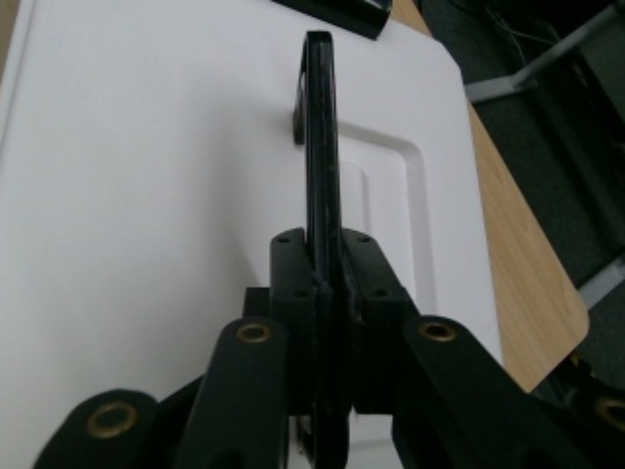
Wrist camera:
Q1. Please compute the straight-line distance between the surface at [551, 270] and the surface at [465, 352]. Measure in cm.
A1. roughly 39.9 cm

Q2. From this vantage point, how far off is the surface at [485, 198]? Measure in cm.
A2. 39.7 cm.

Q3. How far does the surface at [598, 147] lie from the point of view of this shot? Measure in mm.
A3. About 1672 mm from the camera.

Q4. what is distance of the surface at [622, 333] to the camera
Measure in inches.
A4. The depth is 56.3 in.

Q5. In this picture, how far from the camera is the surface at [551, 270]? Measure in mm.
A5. It's 411 mm away.

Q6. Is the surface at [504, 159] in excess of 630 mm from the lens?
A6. yes

